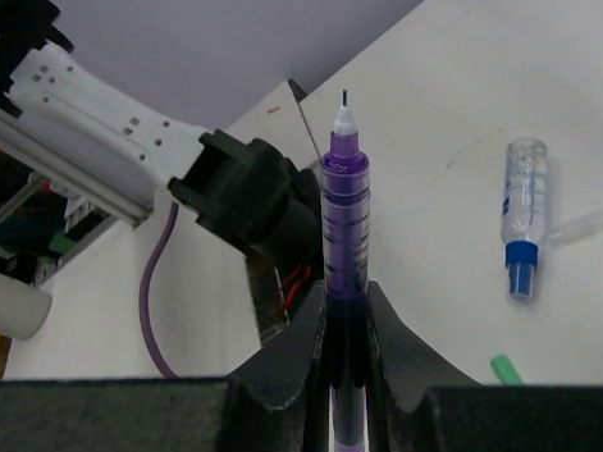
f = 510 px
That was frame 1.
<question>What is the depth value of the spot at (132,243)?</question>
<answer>76.7 centimeters</answer>
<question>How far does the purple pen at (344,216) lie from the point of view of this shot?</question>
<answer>10.2 centimeters</answer>
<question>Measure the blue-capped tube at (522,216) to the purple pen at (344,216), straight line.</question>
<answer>29.2 centimeters</answer>
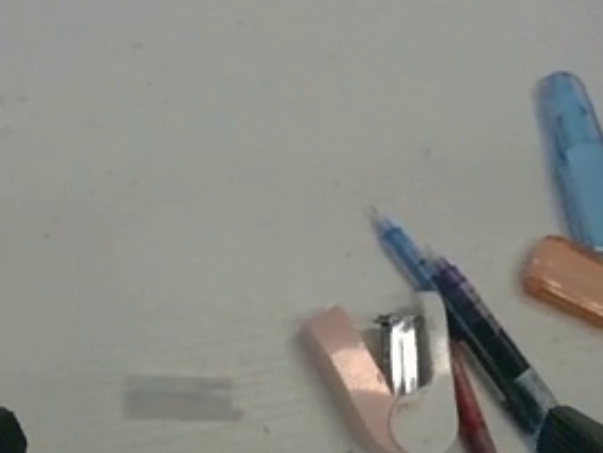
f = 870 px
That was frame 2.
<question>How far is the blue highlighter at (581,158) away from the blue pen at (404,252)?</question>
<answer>9.0 centimeters</answer>
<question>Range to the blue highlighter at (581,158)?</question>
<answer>37.5 centimeters</answer>
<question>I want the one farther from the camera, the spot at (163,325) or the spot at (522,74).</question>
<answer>the spot at (522,74)</answer>
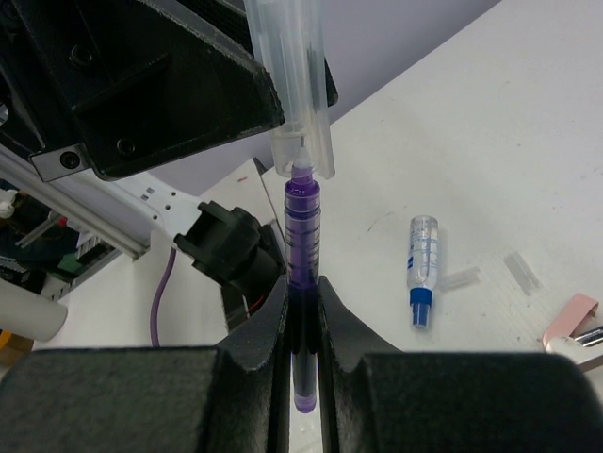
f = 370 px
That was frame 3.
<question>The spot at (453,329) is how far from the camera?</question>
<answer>37.0 centimeters</answer>
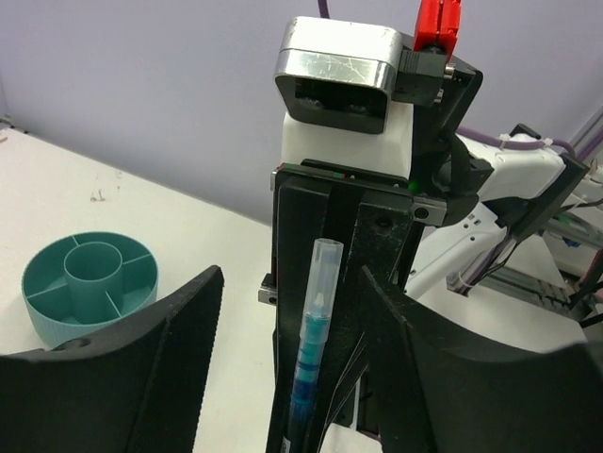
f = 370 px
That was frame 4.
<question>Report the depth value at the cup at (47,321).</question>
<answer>39.7 centimeters</answer>
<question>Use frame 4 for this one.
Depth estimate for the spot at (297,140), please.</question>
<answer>16.2 centimeters</answer>
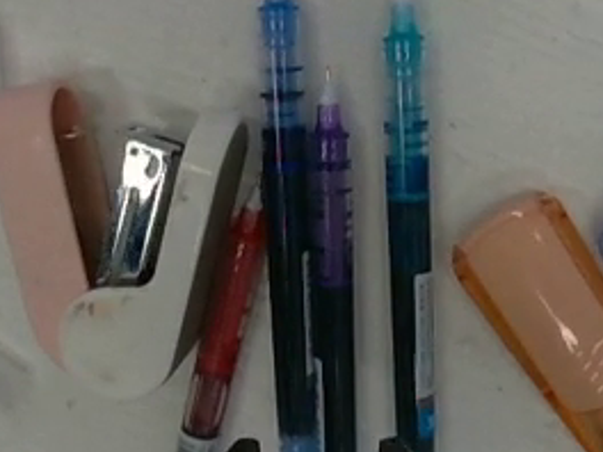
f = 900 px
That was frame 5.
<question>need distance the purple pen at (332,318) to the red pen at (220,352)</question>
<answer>2.8 centimeters</answer>
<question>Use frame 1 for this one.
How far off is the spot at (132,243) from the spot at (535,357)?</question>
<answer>60.4 centimeters</answer>
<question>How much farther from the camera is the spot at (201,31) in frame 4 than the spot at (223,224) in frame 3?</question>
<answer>18.4 centimeters</answer>
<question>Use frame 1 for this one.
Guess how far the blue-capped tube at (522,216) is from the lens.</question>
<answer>35.1 centimeters</answer>
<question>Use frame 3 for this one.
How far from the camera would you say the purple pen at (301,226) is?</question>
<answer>10.2 centimeters</answer>
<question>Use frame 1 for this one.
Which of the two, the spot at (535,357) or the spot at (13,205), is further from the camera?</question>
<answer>the spot at (13,205)</answer>
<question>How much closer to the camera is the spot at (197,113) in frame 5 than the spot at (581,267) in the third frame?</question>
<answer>13.8 centimeters</answer>
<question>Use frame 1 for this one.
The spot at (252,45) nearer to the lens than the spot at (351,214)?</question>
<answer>no</answer>
